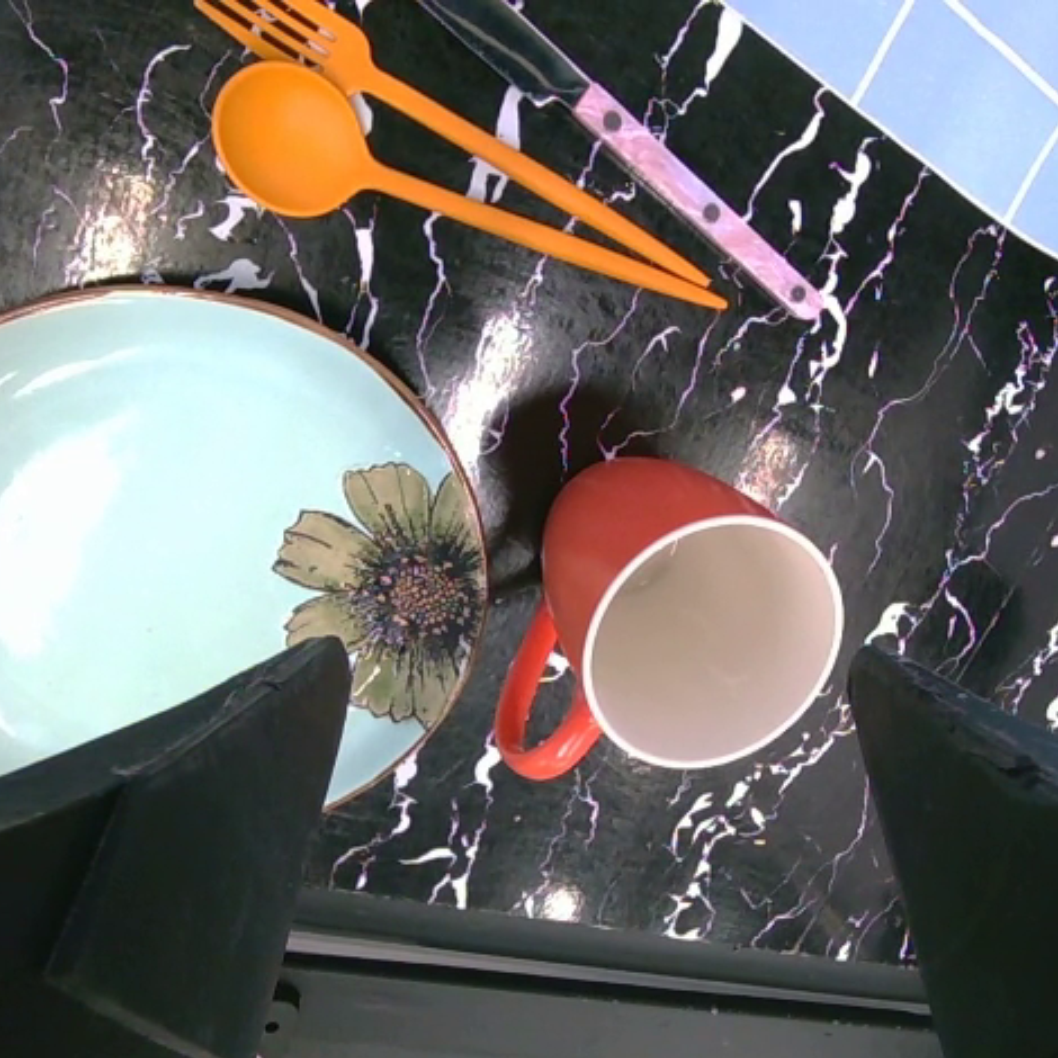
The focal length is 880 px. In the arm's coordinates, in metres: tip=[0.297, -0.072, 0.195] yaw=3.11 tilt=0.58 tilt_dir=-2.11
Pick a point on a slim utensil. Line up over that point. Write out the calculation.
Slim utensil: at (341, 57)
Going straight down, the gripper lands at: (448, 422)
Gap right in the picture ≈ -0.027 m
Gap up in the picture ≈ 0.114 m
Picture right, in the arm's axes = (cos(yaw), sin(yaw)) = (cos(3.11), sin(3.11)) = (-1.000, 0.032)
Picture up, in the arm's axes = (-sin(yaw), cos(yaw)) = (-0.032, -1.000)
Move = gap right × picture right + gap up × picture up = -0.027 × (-1.000, 0.032) + 0.114 × (-0.032, -1.000) = (0.023, -0.115) m
Goal = tip + move = (0.297, -0.072) + (0.023, -0.115) = (0.320, -0.187) m
Distance to move = √(0.023² + (-0.115)²) = 0.117 m
Lined up already (within 0.02 m)? 0.117 ≥ 0.02, so no
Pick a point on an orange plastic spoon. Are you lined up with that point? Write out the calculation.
Orange plastic spoon: at (289, 145)
Going straight down, the gripper lands at: (448, 422)
Gap right in the picture ≈ -0.044 m
Gap up in the picture ≈ 0.090 m
Picture right, in the arm's axes = (cos(yaw), sin(yaw)) = (cos(3.11), sin(3.11)) = (-1.000, 0.032)
Picture up, in the arm's axes = (-sin(yaw), cos(yaw)) = (-0.032, -1.000)
Move = gap right × picture right + gap up × picture up = -0.044 × (-1.000, 0.032) + 0.090 × (-0.032, -1.000) = (0.041, -0.091) m
Goal = tip + move = (0.297, -0.072) + (0.041, -0.091) = (0.338, -0.163) m
Distance to move = √(0.041² + (-0.091)²) = 0.100 m
Lined up (within 0.02 m)? 0.100 ≥ 0.02, so no
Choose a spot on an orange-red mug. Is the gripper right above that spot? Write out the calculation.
Orange-red mug: at (689, 608)
Going straight down, the gripper lands at: (448, 422)
Gap right in the picture ≈ 0.081 m
Gap up in the picture ≈ -0.067 m
Picture right, in the arm's axes = (cos(yaw), sin(yaw)) = (cos(3.11), sin(3.11)) = (-1.000, 0.032)
Picture up, in the arm's axes = (-sin(yaw), cos(yaw)) = (-0.032, -1.000)
Move = gap right × picture right + gap up × picture up = 0.081 × (-1.000, 0.032) + (-0.067) × (-0.032, -1.000) = (-0.079, 0.070) m
Goal = tip + move = (0.297, -0.072) + (-0.079, 0.070) = (0.218, -0.002) m
Distance to move = √((-0.079)² + 0.070²) = 0.106 m
Lined up (within 0.02 m)? 0.106 ≥ 0.02, so no
